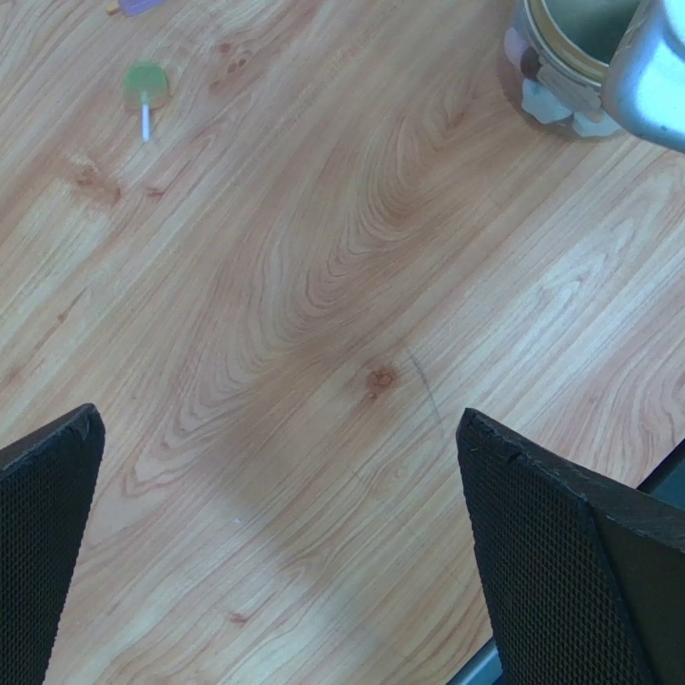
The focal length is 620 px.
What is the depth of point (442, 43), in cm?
29.0
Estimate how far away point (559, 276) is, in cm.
28.1
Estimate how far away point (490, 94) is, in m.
0.29
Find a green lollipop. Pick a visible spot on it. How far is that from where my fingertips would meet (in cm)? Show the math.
Where the fingertips would meet: pixel (278, 427), depth ≈ 14.9 cm
Green lollipop: pixel (147, 93), depth ≈ 30.0 cm
Forward = object depth - fingertip depth = 30.0 - 14.9 = 15.1 cm
Right of the fingertips ≈ -6.4 cm
Down from the fingertips ≈ -14.3 cm
Straight-line distance = √(forward² + right² + down²) = √(15.1² + (-6.4)² + (-14.3)²) = 21.8 cm
